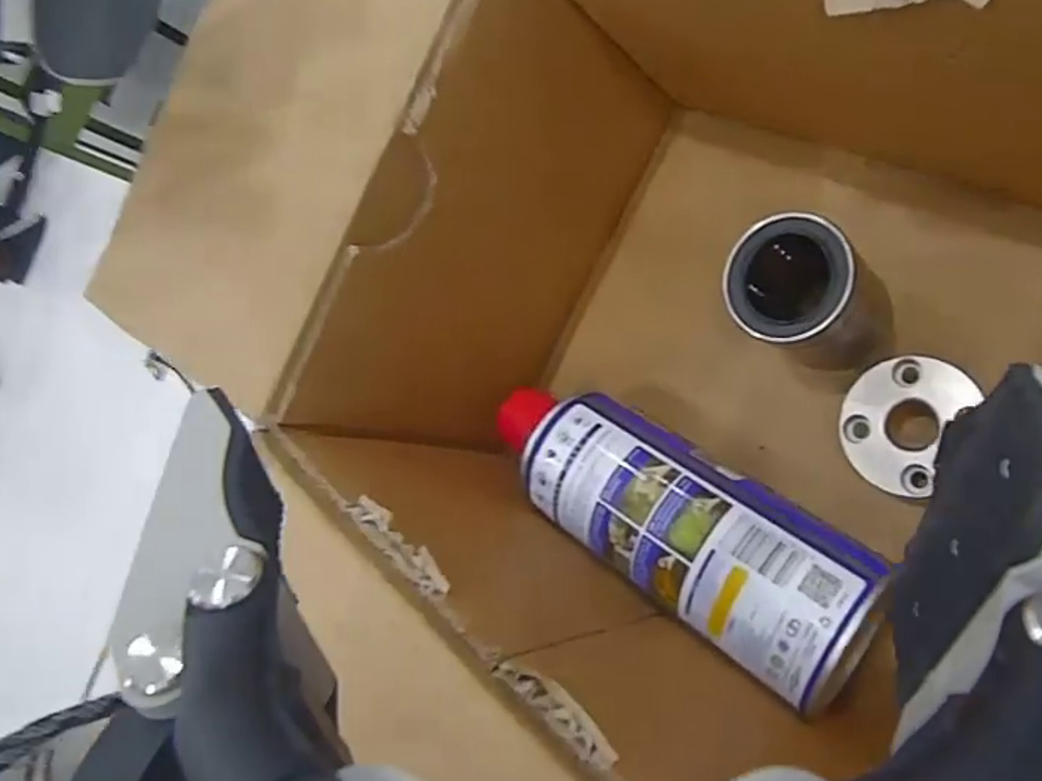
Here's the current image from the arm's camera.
Am I right that the can is wider than 20 mm? True or false? true
Does the cylinder fit in 20 mm of space side to side? True or false? false
The can — how long is it? Use a full sentence. Taking its longest dimension, the can measures about 169 mm.
Give me the depth of the round metal flange. Use a full sentence. Relative to the camera, the round metal flange sits at a depth of 288 mm.
The can and the box: which is further from the camera? Use a full sentence. Of the can and the box, the one with the larger depth is the can.
